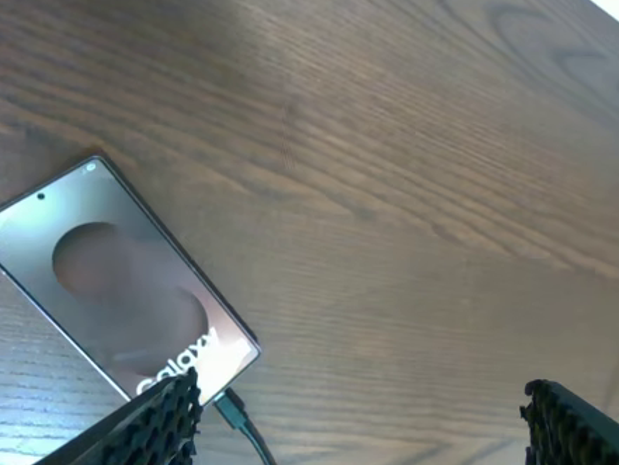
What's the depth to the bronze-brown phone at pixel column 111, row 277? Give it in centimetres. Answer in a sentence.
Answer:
The camera is 27.2 cm from the bronze-brown phone at pixel column 111, row 277.
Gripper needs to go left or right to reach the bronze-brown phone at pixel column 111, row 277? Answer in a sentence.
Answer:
It's left for the bronze-brown phone at pixel column 111, row 277.
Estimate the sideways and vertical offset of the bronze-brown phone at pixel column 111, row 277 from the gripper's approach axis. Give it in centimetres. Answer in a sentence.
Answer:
Aligning the claw with the bronze-brown phone at pixel column 111, row 277 in the gripper frame takes 15.7 cm to the left and 6.5 cm down.
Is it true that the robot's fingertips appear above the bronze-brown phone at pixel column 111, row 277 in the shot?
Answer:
No.
